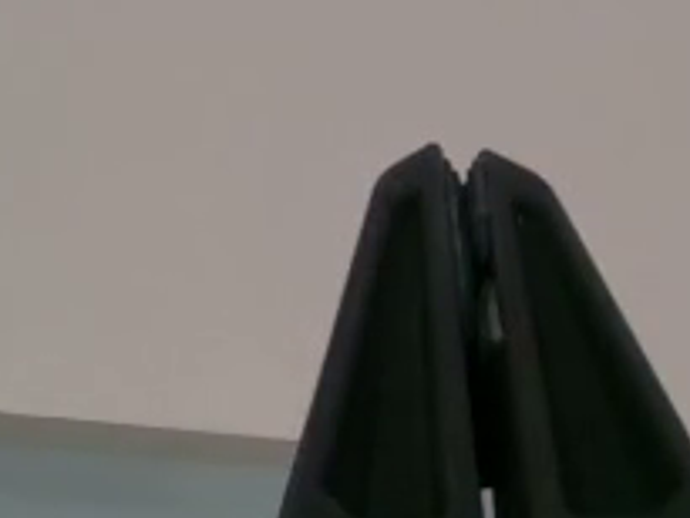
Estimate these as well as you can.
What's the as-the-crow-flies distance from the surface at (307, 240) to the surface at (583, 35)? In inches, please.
I get 8.3 in.
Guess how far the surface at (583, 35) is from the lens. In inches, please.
The camera is 22.3 in from the surface at (583, 35).
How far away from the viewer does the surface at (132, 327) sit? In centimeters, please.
41.9 cm, roughly.
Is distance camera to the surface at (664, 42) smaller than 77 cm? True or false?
True
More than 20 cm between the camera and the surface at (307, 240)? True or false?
True
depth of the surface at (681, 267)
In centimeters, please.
Around 44.1 cm.
